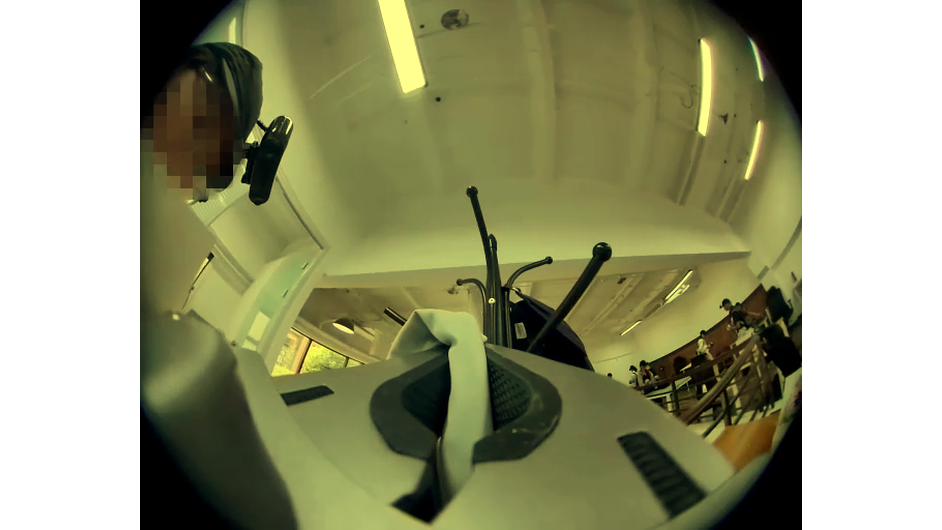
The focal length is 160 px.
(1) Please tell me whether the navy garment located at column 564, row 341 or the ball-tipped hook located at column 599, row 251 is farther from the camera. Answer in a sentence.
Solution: Looking at the navy garment located at column 564, row 341 and the ball-tipped hook located at column 599, row 251, the one further back is the navy garment.
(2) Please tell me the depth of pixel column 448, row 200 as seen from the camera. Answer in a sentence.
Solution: By my estimate, pixel column 448, row 200 is 198 cm from the camera.
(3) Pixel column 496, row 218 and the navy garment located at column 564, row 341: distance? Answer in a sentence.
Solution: Going straight from pixel column 496, row 218 to the navy garment located at column 564, row 341 covers 143 cm.
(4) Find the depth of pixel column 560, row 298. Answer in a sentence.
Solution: Measured from the camera, pixel column 560, row 298 is 387 cm away.
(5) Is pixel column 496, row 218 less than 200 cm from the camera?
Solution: yep
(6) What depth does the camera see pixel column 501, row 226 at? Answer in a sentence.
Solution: The camera sees pixel column 501, row 226 at a depth of 142 cm.
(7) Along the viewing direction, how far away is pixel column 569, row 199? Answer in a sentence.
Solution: By my estimate, pixel column 569, row 199 is 165 cm from the camera.
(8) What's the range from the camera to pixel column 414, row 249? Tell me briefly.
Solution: The depth of pixel column 414, row 249 is 134 cm.
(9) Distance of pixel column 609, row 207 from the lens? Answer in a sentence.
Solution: In this image, the depth of pixel column 609, row 207 is roughly 145 cm.
